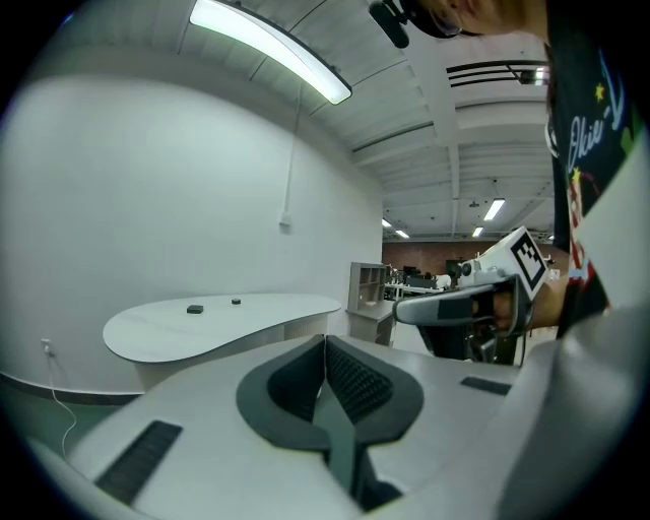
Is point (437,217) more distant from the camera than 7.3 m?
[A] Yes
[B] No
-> [B] No
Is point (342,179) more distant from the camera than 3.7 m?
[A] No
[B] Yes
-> [A] No
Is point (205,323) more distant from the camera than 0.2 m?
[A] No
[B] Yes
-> [B] Yes
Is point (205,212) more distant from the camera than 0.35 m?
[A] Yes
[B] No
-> [A] Yes
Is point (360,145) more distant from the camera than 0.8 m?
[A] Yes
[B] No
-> [A] Yes
